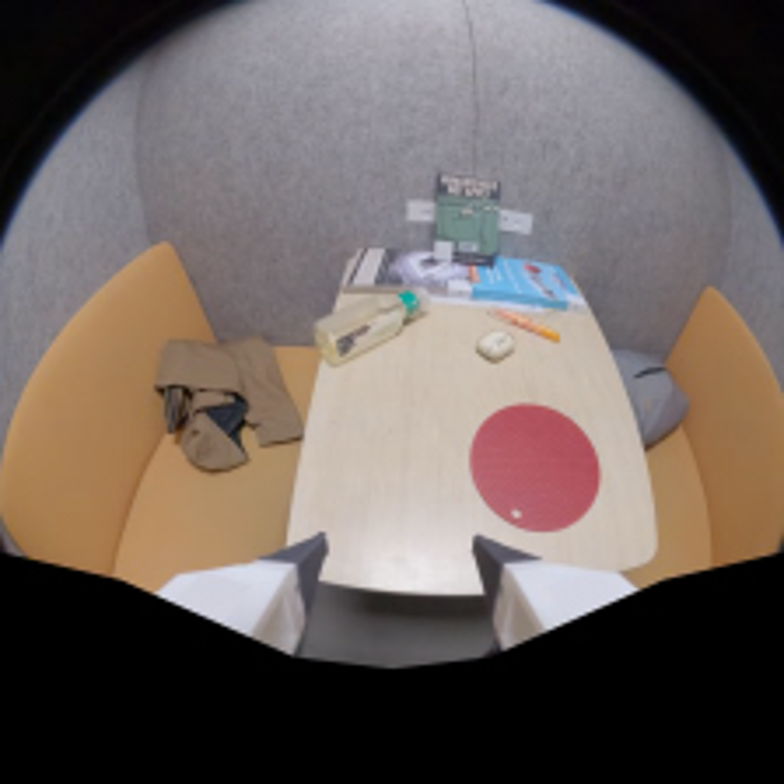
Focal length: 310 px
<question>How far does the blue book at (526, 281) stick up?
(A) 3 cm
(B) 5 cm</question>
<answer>A</answer>
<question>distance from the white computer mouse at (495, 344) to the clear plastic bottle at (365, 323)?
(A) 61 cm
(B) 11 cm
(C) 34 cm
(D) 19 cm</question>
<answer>D</answer>
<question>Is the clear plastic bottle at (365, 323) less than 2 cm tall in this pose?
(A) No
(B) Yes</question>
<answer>A</answer>
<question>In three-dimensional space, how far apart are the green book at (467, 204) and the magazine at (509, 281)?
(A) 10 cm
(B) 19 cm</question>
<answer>B</answer>
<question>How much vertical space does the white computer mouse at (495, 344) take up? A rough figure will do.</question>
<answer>3 cm</answer>
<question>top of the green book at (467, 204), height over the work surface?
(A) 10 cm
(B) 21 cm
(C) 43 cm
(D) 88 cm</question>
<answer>B</answer>
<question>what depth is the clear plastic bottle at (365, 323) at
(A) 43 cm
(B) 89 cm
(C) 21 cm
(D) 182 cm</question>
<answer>A</answer>
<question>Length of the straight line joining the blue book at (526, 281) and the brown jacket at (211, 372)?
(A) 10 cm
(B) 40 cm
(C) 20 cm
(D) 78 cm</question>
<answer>D</answer>
